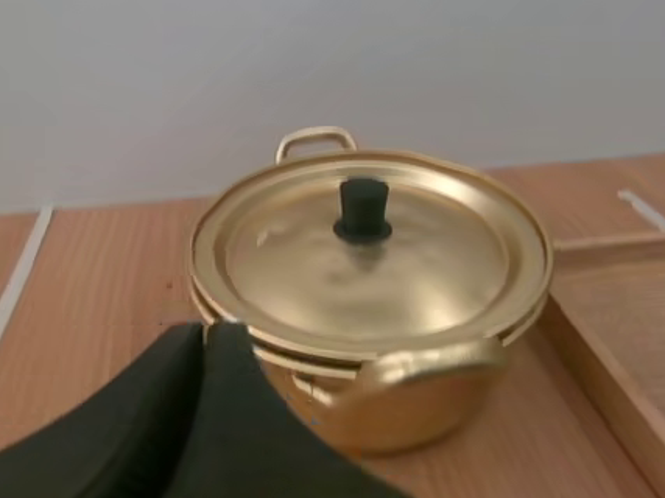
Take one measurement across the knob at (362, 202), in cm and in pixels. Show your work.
Real size ≈ 3.2 cm
Edge pixels: (362, 176), (362, 245)
Size in pixels = 245 - 176 = 69 px
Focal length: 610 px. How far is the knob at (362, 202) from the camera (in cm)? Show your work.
Distance from the camera = focal length * real size / size in pixels = 610 * 3.2 / 69 = 28.3 cm
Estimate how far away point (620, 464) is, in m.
0.256
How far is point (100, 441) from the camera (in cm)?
7.1
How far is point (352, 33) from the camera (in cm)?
44.2
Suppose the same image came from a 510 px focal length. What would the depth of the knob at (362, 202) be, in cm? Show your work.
Distance from the camera = focal length * real size / size in pixels = 510 * 3.2 / 69 = 23.7 cm
